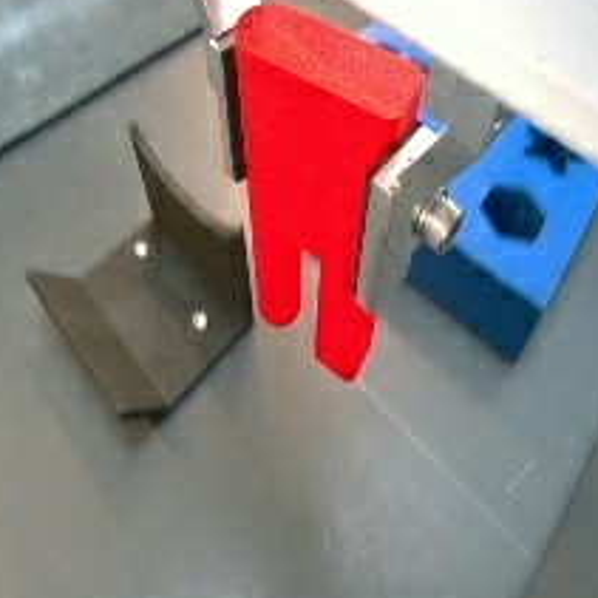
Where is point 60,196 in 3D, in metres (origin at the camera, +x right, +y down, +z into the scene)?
(-0.215, -0.069, 0.393)

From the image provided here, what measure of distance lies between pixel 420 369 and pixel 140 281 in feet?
0.700

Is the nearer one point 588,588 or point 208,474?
point 588,588

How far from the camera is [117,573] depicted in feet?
0.811

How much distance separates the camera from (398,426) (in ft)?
0.945

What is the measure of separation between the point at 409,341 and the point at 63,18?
422 millimetres

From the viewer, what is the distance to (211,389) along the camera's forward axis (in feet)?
0.989

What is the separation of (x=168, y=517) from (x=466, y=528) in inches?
6.92

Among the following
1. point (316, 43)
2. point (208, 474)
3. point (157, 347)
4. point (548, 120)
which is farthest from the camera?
point (157, 347)

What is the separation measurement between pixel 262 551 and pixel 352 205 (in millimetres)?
187

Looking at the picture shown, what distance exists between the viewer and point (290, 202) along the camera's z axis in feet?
0.450

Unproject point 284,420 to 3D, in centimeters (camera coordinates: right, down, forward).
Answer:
(-0.9, 6.0, 29.1)

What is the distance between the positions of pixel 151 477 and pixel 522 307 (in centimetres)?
24.6

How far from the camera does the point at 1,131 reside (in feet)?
1.368

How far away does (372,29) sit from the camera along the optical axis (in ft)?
1.380

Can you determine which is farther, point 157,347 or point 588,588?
point 157,347

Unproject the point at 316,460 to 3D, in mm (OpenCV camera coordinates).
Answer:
(11, 76, 278)

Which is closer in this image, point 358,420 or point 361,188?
point 361,188

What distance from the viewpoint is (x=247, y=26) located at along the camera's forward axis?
12.0 centimetres

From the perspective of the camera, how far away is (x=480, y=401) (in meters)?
0.296

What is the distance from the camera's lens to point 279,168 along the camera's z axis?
0.132m

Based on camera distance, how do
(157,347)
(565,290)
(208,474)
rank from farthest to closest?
(565,290) > (157,347) > (208,474)

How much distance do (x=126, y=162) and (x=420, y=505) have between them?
337 mm
